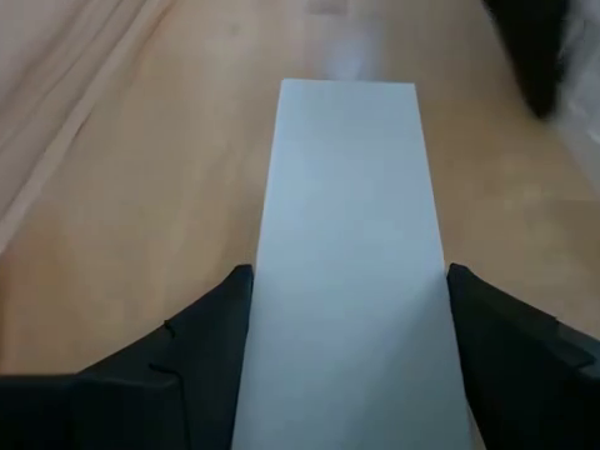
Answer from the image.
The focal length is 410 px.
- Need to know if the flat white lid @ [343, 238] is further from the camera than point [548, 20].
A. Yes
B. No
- B
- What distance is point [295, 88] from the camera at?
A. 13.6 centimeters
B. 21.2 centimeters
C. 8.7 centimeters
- A
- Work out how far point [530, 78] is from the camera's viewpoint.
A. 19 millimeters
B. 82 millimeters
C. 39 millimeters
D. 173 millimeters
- D
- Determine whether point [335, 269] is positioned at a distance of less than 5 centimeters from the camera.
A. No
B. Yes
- A
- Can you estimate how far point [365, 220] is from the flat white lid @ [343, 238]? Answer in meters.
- 0.008 meters
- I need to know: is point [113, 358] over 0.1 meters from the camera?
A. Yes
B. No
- B
